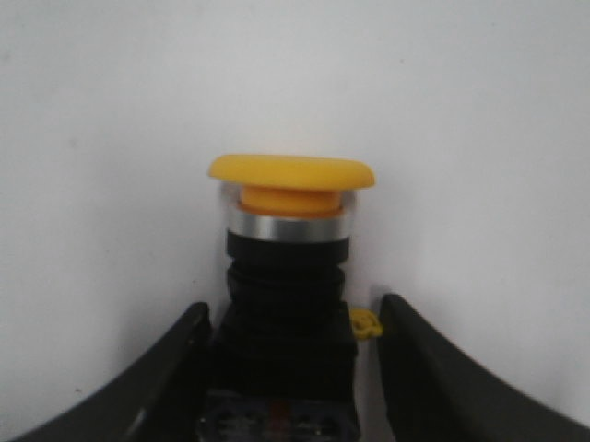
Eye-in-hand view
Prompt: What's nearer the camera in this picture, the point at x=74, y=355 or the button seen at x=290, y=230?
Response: button seen at x=290, y=230

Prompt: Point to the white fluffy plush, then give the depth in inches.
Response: White fluffy plush not found

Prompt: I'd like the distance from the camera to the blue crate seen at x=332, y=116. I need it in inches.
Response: Not in this picture

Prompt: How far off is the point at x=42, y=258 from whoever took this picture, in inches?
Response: 4.7

